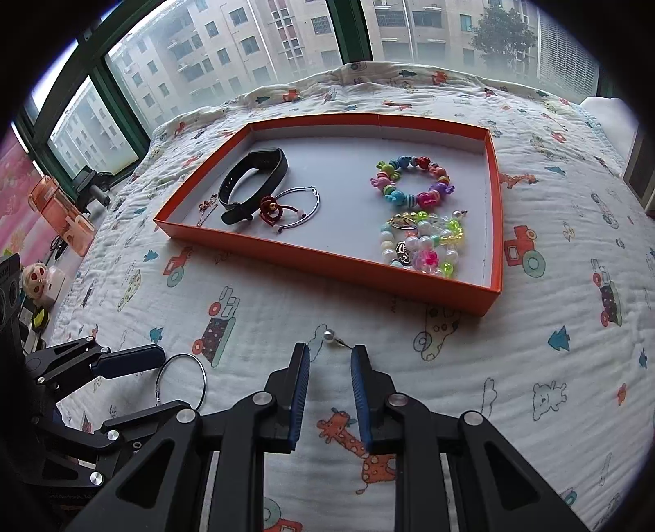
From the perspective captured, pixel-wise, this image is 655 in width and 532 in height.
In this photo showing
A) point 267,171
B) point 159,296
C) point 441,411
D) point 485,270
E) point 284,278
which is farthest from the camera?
point 267,171

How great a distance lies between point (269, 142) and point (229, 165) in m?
0.06

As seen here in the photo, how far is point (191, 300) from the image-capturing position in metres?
0.18

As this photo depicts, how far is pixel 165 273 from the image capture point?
0.21 metres

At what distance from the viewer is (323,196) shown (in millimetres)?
205

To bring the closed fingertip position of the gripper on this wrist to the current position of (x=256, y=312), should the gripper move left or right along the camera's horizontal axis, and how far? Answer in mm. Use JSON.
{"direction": "left", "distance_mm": 48}

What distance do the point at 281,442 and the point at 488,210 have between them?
19.4 cm

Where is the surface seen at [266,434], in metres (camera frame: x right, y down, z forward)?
(-0.019, 0.047, 0.067)

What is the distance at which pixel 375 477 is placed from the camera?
9.3 cm

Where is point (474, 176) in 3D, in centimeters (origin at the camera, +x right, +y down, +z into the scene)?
(12.9, -9.4, 18.1)

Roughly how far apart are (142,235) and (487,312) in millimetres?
378

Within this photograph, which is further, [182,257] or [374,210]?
[182,257]

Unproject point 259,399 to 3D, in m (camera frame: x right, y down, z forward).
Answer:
(-0.024, 0.040, 0.078)

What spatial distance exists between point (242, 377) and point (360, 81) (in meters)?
0.46

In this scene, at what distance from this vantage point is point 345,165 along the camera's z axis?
8.81 inches

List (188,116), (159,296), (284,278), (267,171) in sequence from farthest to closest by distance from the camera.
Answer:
1. (188,116)
2. (267,171)
3. (159,296)
4. (284,278)

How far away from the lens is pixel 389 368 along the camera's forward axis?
12.3 centimetres

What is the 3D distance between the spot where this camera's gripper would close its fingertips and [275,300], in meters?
0.05

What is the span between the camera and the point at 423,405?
7.5 centimetres

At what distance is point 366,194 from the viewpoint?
194 millimetres

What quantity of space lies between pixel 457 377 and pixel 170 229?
10.30 inches

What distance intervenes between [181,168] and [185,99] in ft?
0.96

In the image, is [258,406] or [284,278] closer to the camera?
[258,406]

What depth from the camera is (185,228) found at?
18.7 cm

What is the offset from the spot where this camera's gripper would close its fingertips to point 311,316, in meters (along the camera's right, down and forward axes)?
(-0.011, -0.017, 0.020)

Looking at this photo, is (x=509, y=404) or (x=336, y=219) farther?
(x=336, y=219)

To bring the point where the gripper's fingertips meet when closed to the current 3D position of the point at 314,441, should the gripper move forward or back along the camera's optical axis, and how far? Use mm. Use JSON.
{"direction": "back", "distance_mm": 20}
